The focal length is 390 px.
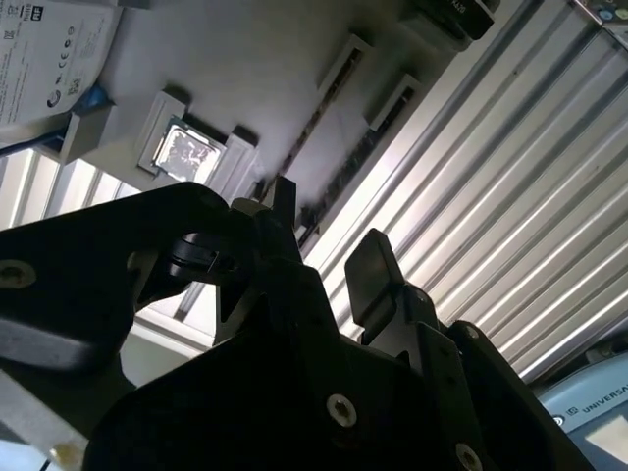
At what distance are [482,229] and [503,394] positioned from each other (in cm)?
21.3

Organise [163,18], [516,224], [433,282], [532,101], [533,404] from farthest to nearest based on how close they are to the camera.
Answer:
[433,282]
[516,224]
[532,101]
[163,18]
[533,404]

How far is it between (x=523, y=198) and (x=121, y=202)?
0.873ft

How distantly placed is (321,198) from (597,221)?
0.203 metres

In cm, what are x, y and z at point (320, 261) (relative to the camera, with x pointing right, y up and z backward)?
(0.5, -2.0, -29.8)

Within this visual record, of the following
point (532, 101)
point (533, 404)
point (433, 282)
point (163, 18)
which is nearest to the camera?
point (533, 404)

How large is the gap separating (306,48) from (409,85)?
62 millimetres

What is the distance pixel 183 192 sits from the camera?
0.106 m

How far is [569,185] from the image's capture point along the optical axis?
0.879 ft

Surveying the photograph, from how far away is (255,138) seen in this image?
24.6 cm

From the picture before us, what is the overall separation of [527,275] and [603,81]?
144 millimetres

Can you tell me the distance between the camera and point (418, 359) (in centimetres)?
8.8

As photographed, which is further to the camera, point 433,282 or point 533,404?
point 433,282

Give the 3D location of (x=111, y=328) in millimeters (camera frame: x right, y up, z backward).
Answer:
(-34, -16, -65)

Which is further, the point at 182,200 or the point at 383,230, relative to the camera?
the point at 383,230

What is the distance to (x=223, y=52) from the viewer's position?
222 mm

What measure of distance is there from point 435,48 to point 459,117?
0.154ft

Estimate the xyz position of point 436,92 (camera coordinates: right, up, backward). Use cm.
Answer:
(7.6, 8.8, -23.8)

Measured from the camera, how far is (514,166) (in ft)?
0.858

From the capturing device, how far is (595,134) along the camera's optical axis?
25.0 cm

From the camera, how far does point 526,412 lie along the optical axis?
8.6 centimetres

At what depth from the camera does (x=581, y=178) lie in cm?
26.5
